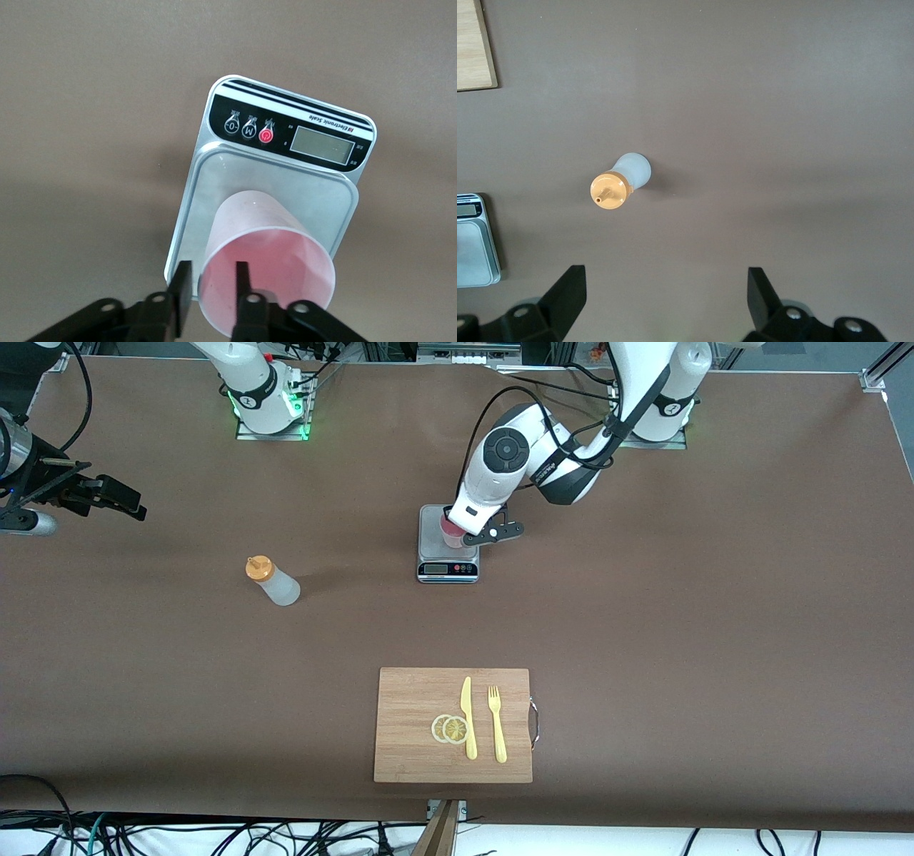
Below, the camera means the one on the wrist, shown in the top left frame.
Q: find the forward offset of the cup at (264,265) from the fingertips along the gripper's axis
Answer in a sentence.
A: Looking down the gripper's axis, the fingertips are behind the cup at (264,265) by 0.055 metres.
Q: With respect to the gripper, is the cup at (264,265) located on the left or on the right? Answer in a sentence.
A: Relative to the gripper, the cup at (264,265) is on the right.
